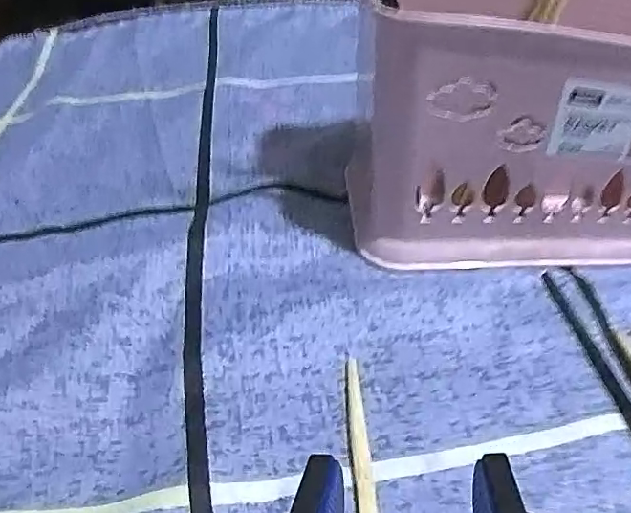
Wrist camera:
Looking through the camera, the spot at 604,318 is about 9 inches away.
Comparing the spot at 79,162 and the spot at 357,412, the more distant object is the spot at 79,162.
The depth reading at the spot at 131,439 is 7 inches.
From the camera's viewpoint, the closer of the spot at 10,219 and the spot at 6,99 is the spot at 10,219.
